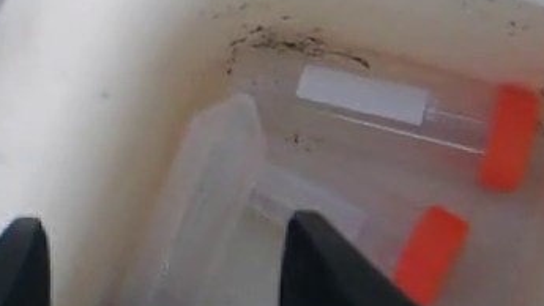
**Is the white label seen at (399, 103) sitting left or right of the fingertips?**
Right, judging by the image.

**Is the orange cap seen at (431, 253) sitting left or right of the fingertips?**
Right, judging by the image.

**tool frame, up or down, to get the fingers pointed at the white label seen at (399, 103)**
Move the gripper down.

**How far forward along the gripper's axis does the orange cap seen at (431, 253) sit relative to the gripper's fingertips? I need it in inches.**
Around 4.7 inches to go.

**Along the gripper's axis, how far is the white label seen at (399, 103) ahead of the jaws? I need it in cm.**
Roughly 16.0 centimeters ahead of the tips.

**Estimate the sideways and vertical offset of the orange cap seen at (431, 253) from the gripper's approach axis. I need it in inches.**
Move 3.5 inches right and 3.1 inches down.

